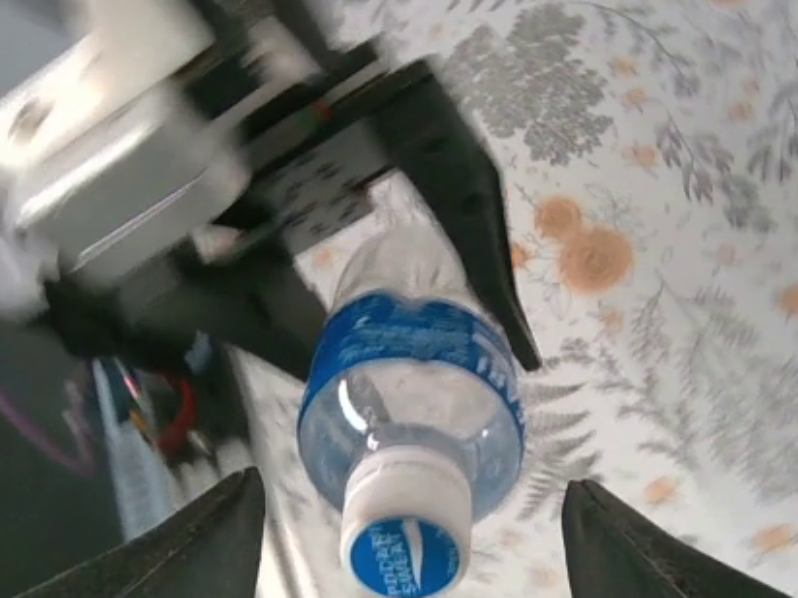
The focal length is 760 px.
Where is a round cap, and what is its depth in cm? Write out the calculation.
Location: (407, 513)
Edge pixels: (343, 522), (471, 522)
Span in the image = 471 - 343 = 128 px
Physical span ≈ 2.9 cm
Distance = focal length × physical span / span in the image = 760 × 2.9 / 128 = 17.2 cm
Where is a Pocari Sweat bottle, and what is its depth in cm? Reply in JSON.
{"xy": [411, 428], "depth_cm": 19.1}
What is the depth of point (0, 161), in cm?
15.1
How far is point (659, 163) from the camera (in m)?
0.488
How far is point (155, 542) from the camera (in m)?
0.106
